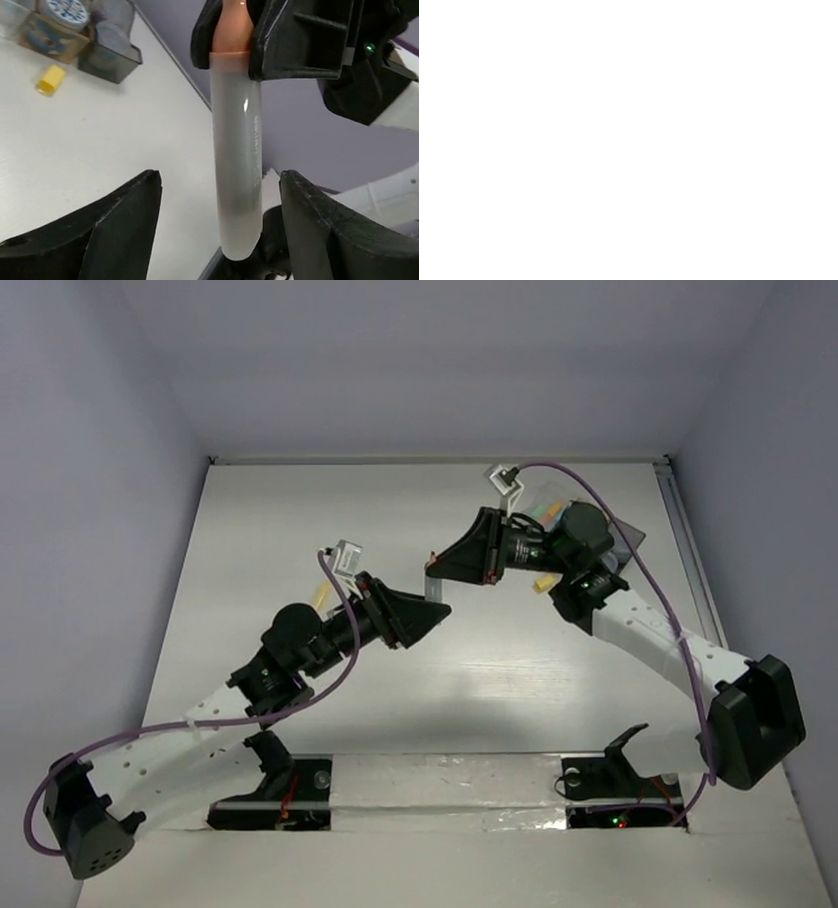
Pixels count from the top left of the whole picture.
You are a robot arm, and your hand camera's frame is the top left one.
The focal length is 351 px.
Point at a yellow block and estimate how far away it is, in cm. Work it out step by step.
Location: (50, 79)
Endpoints: (42, 93), (58, 66)
Span in pixels = √((58 − 42)² + (93 − 66)²) = 31 px
Actual span ≈ 4.4 cm
Depth = focal length × actual span ÷ span in pixels = 351 × 4.4 ÷ 31 = 49.8 cm
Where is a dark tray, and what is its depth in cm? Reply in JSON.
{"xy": [110, 47], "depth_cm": 52.3}
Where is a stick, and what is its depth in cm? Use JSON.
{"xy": [237, 160], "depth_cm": 12.5}
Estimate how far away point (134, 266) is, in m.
0.112
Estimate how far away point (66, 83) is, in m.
0.503
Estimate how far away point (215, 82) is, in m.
0.115
